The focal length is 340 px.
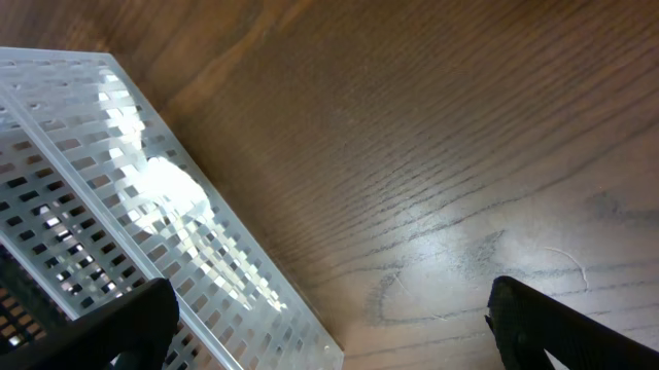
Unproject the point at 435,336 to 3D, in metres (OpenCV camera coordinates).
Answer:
(0.084, 0.119, 0.257)

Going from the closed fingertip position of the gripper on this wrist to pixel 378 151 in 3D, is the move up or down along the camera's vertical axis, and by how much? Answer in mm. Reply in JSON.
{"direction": "up", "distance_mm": 55}

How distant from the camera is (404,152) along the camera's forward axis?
8.24 inches

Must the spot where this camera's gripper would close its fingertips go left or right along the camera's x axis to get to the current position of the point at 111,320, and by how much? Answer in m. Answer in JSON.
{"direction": "left", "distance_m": 0.045}

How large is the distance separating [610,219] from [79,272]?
1.202 ft

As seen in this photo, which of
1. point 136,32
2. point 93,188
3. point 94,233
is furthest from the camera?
point 94,233

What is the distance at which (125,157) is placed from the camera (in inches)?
8.52

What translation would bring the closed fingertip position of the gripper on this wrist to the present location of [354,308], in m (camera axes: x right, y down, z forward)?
(0.023, 0.068, 0.178)

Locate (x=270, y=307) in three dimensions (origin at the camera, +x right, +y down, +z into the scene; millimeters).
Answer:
(-42, 94, 252)

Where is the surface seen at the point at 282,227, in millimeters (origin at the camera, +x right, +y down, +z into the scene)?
(-34, 35, 263)

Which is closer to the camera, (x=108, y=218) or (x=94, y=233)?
(x=108, y=218)

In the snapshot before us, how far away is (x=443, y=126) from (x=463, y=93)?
0.071 feet

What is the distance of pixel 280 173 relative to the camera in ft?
0.80

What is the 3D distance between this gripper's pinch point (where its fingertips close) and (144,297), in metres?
0.05

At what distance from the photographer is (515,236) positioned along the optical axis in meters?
0.21

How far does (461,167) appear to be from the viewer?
201 mm

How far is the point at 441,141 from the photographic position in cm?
19.9

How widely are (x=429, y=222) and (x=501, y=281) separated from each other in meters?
0.13

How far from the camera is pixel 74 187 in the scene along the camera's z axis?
7.07 inches

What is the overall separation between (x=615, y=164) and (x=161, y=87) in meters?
0.29

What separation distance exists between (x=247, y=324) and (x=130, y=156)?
0.450 feet

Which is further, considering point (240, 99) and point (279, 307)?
point (279, 307)

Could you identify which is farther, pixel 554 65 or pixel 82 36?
pixel 82 36

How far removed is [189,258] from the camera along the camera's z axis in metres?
0.22

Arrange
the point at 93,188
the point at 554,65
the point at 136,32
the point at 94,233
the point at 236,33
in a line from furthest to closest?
the point at 94,233 > the point at 136,32 > the point at 236,33 > the point at 93,188 > the point at 554,65

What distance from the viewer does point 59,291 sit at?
247mm

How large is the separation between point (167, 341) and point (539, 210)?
20.1cm
